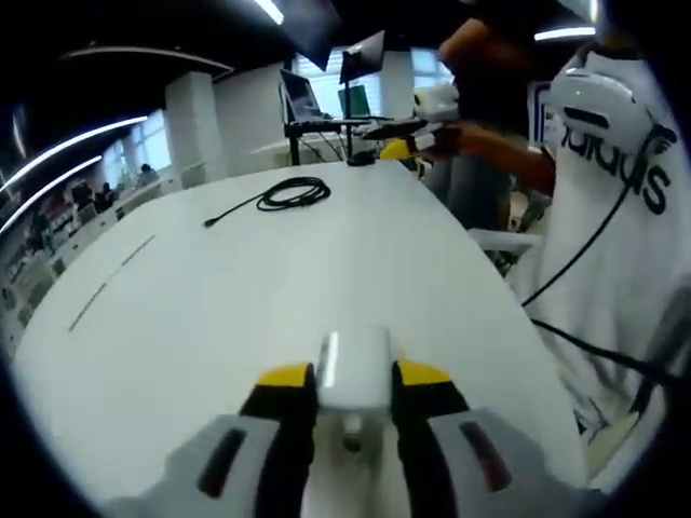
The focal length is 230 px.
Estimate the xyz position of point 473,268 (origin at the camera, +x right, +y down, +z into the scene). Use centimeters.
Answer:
(11.9, 0.9, 19.8)

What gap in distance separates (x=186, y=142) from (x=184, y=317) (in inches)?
176.75

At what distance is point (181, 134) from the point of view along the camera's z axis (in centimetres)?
282.1

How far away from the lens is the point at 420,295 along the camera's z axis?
0.581 feet

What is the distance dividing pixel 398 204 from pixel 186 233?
0.378 m

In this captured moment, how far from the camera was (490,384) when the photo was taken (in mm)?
103

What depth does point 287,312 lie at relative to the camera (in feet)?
0.566

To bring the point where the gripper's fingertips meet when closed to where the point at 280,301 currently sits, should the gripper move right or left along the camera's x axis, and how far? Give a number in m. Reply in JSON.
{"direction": "left", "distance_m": 0.057}

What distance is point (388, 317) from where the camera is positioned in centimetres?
16.1

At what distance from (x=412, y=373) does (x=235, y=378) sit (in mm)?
112

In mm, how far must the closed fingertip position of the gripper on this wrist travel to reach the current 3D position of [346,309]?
49

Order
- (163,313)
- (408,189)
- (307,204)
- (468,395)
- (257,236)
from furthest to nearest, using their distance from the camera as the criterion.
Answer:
(408,189) > (307,204) > (257,236) > (163,313) > (468,395)

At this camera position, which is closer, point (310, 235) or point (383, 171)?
point (310, 235)

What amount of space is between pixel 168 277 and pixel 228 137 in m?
4.985

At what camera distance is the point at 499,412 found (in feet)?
0.283

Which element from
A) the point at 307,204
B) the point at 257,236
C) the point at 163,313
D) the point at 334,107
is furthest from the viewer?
the point at 334,107

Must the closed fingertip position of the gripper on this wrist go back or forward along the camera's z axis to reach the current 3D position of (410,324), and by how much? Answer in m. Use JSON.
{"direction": "forward", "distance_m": 0.030}

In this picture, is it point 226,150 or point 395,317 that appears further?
point 226,150

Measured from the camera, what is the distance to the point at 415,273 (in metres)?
0.201

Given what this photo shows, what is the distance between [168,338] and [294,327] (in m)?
0.123

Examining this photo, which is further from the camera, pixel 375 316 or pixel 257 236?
pixel 257 236

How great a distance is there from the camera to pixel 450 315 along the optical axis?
155 millimetres

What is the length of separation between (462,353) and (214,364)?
17.2 centimetres

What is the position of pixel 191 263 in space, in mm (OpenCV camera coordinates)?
(-209, 7, 247)

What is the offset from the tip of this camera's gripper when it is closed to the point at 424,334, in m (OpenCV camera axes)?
(0.054, 0.001, 0.021)

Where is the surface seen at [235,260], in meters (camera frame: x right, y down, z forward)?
(-0.134, 0.002, 0.244)

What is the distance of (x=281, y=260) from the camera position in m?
0.236
